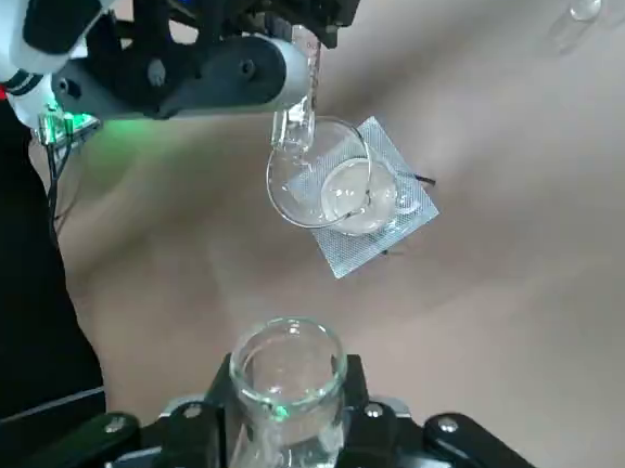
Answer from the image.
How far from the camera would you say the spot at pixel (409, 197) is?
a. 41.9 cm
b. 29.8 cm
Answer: a
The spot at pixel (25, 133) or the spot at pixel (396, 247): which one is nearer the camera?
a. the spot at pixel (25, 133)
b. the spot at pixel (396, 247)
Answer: b
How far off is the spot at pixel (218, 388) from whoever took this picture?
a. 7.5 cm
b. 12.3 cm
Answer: b
